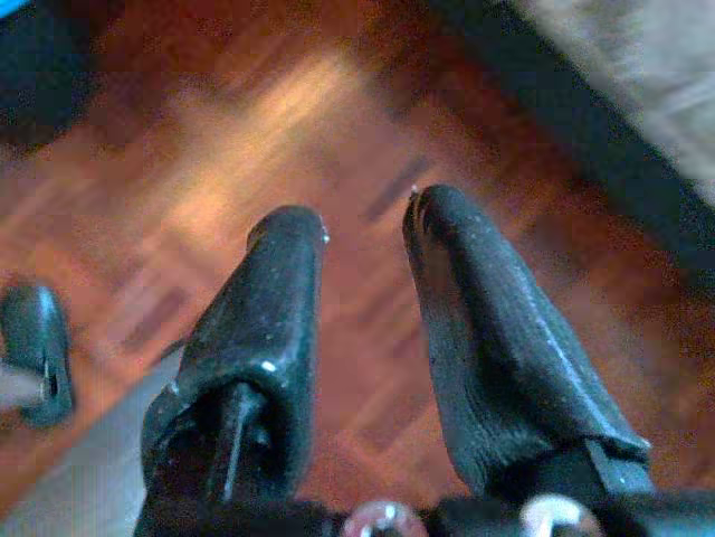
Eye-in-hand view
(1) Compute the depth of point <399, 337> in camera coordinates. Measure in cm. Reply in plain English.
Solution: The distance from the camera to point <399, 337> is 68.5 centimeters.
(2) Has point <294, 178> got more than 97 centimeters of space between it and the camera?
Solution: Nope.
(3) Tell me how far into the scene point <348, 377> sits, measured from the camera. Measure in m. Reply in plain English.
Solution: Looking through the camera, point <348, 377> is about 0.684 meters away.
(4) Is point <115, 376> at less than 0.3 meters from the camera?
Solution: Nope.
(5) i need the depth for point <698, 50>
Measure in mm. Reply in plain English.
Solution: The distance between the lens and point <698, 50> is 412 millimeters.
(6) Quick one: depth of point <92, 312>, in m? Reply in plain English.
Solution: Point <92, 312> is at a depth of 0.626 meters.
